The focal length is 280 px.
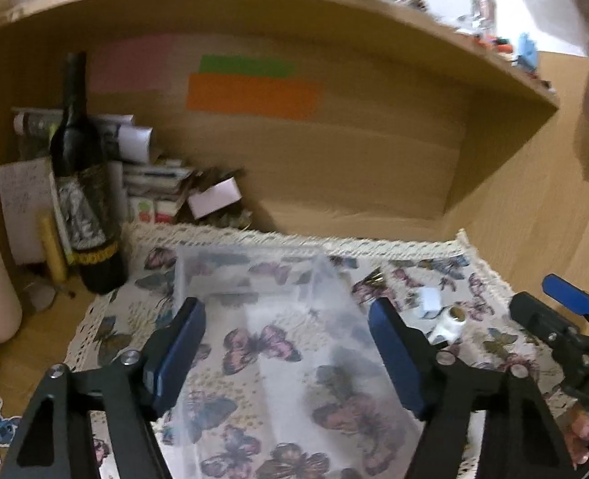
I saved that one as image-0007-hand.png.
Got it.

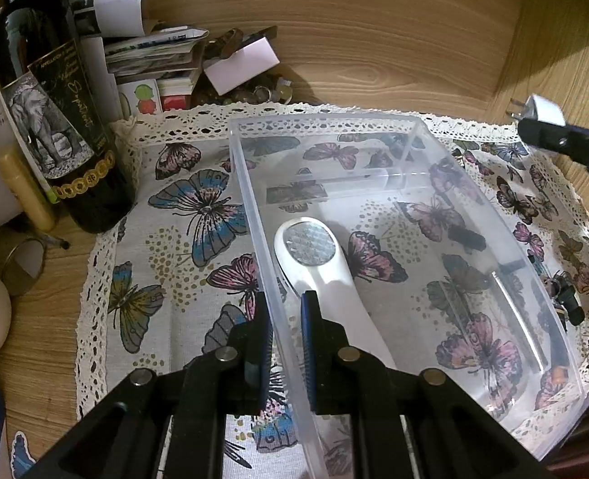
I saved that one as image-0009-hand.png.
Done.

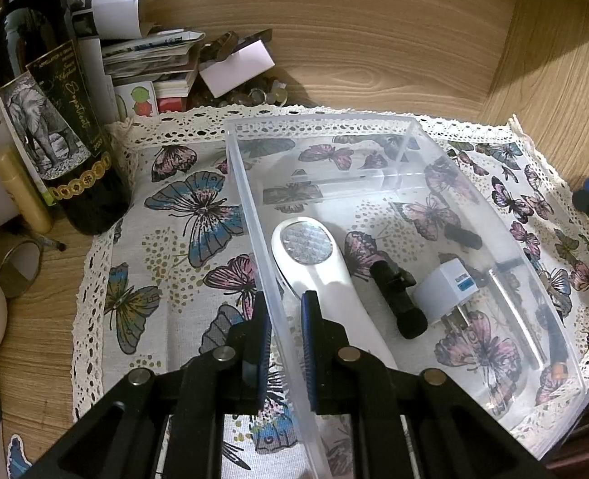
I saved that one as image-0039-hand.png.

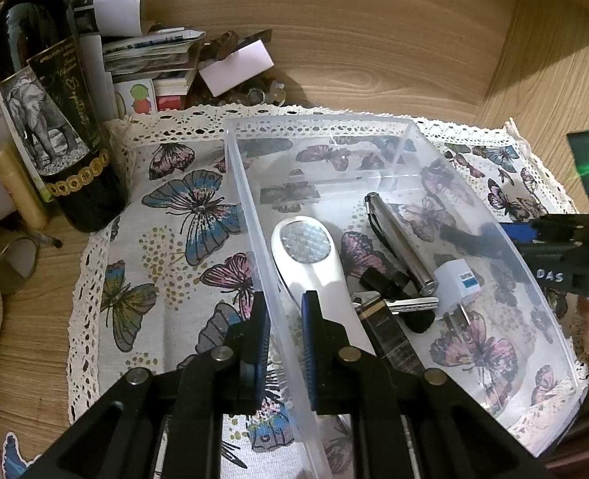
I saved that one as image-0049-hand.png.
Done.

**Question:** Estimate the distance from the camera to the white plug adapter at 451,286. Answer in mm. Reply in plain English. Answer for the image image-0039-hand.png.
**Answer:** Roughly 160 millimeters from the viewpoint.

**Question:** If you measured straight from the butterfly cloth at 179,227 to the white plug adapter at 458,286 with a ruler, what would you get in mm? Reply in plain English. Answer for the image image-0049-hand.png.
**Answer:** About 207 millimeters apart.

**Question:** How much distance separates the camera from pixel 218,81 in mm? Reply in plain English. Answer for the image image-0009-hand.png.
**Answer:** That's 238 millimeters.

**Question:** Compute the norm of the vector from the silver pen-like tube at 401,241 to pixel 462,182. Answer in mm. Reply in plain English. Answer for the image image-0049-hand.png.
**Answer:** Roughly 65 millimeters.

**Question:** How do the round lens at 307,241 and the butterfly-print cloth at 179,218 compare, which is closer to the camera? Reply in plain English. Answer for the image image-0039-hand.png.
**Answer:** The round lens is the nearer one.

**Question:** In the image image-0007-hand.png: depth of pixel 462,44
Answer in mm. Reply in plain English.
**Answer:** It's 190 millimeters away.

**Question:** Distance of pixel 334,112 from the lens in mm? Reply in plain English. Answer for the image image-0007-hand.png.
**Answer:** Estimated at 419 millimeters.

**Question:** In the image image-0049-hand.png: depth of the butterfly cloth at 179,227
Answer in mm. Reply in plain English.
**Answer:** Roughly 206 millimeters from the viewpoint.

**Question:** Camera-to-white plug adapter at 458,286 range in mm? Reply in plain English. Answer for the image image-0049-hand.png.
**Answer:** The depth is 158 millimeters.

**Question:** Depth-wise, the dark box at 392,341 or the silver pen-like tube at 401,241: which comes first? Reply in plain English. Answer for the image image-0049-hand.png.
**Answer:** The dark box, by the look of it.

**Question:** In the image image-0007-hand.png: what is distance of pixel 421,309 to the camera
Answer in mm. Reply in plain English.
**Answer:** Its depth is about 339 millimeters.

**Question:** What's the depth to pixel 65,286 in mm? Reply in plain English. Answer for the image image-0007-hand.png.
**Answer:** Looks like 282 millimeters.

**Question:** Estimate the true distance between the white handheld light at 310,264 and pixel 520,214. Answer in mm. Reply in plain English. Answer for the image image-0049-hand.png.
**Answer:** They're about 322 millimeters apart.

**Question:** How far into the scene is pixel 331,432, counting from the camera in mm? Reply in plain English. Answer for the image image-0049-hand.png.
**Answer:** The depth is 132 millimeters.

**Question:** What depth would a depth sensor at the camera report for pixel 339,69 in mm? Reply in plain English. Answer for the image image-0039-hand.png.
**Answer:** Close to 331 millimeters.

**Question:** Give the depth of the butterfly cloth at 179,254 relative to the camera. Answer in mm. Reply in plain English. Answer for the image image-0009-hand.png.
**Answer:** 195 millimeters from the camera.

